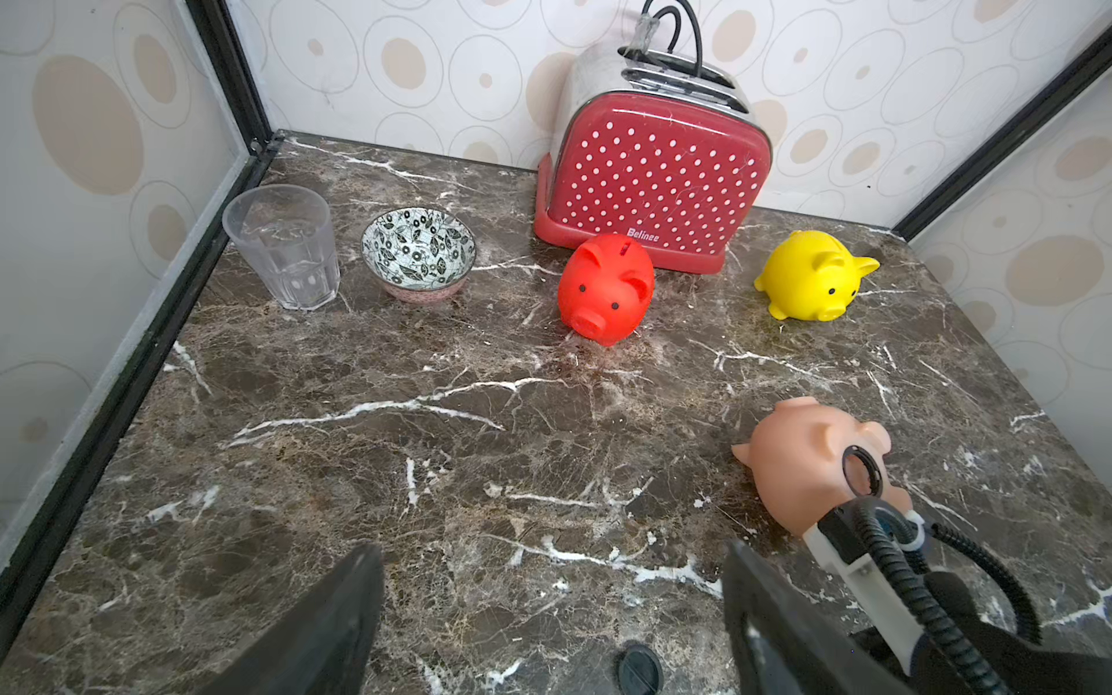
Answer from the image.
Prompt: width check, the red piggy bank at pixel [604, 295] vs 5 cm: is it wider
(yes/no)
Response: Yes.

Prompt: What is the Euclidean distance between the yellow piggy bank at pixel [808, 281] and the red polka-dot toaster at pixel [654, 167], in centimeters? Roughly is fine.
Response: 25 cm.

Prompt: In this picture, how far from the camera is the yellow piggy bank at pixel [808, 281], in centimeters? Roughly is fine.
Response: 50 cm.

